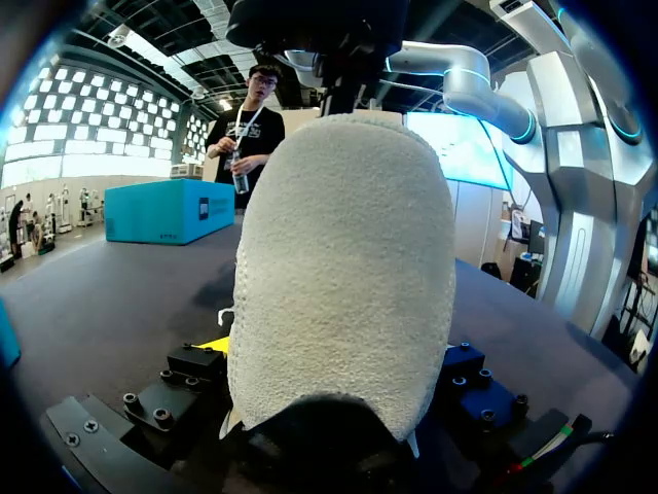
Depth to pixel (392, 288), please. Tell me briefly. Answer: Close to 5 cm.
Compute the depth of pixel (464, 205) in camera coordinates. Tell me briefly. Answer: Around 221 cm.
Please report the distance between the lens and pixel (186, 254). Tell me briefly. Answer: 34 cm.
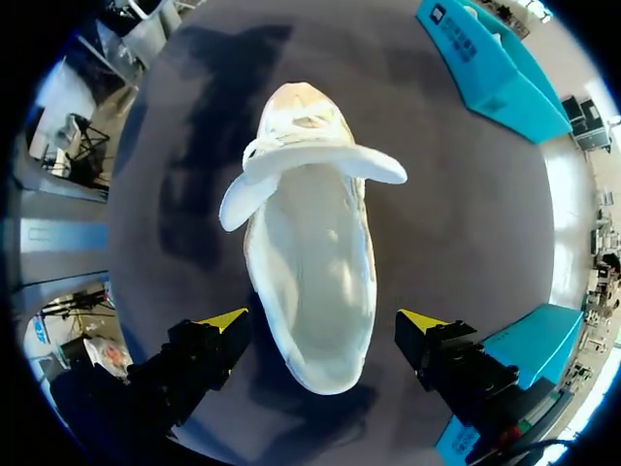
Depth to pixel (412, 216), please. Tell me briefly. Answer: Close to 23 cm.
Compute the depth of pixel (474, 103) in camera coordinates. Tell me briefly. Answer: Around 22 cm.
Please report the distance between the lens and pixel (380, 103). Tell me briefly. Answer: 23 cm.
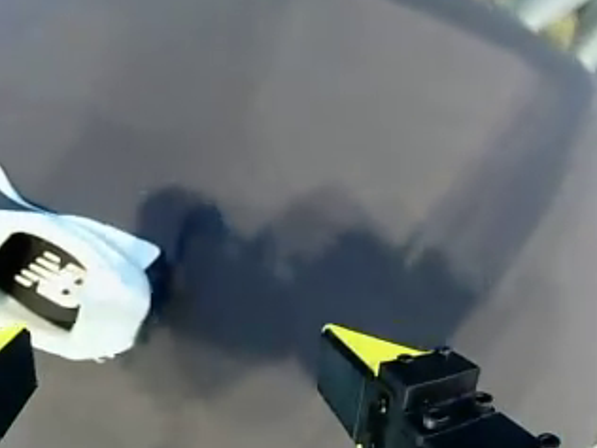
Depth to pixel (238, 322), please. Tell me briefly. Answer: Close to 30 cm.
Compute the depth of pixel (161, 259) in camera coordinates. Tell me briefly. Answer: Around 28 cm.
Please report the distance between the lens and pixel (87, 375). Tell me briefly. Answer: 27 cm.
